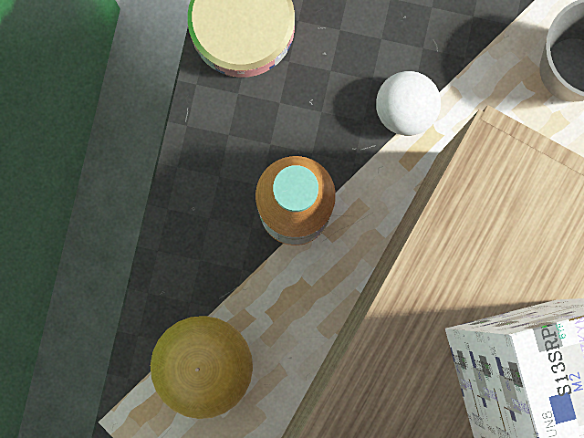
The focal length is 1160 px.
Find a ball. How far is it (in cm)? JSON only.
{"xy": [408, 103], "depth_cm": 89.2}
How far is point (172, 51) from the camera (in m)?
1.683
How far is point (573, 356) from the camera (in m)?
0.505
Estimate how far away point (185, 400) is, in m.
0.859
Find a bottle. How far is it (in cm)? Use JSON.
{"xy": [295, 200], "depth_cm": 76.6}
